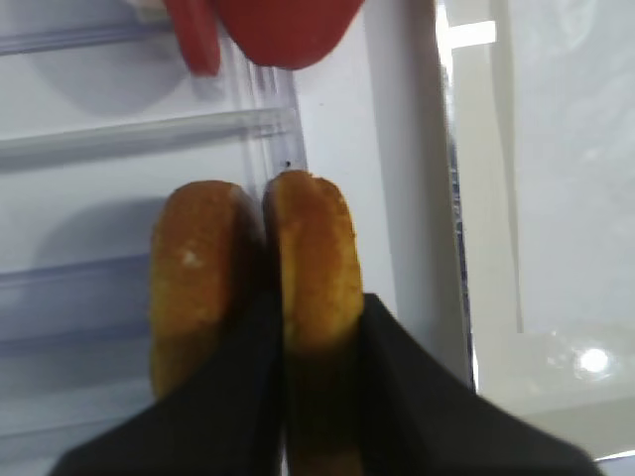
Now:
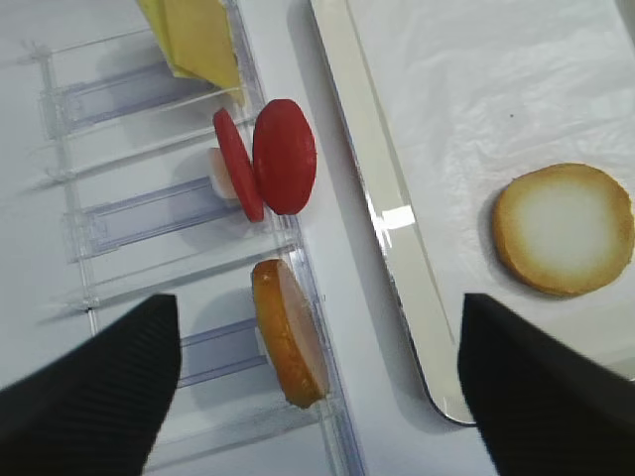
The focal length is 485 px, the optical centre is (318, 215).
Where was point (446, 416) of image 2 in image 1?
hidden
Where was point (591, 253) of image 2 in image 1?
out of view
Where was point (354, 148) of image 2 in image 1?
out of view
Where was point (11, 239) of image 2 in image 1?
out of view
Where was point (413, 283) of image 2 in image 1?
[477, 230]
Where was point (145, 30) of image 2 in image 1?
out of view
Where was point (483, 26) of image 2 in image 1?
out of view
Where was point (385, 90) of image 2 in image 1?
out of view
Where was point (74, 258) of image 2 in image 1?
out of view
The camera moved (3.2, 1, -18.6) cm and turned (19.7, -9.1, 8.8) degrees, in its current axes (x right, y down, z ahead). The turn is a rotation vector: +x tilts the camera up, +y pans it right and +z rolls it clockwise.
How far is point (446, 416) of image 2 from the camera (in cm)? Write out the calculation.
Match in image 1: hidden, so can't triangulate
Depth: about 33.5 cm
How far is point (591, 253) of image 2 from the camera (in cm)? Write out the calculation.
Match in image 1: out of view, so can't triangulate
Depth: about 34.4 cm
